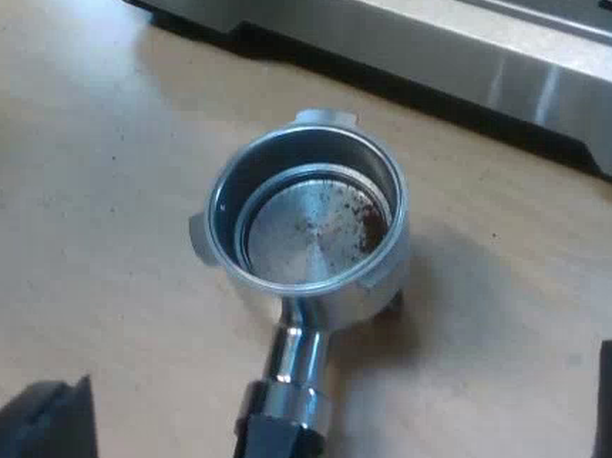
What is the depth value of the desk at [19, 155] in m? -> 0.377 meters
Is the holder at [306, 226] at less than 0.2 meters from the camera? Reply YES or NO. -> NO
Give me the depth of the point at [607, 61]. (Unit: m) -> 0.286 meters
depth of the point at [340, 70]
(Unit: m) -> 0.384 meters
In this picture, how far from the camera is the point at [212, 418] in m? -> 0.288 meters
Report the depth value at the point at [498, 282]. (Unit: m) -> 0.304 meters
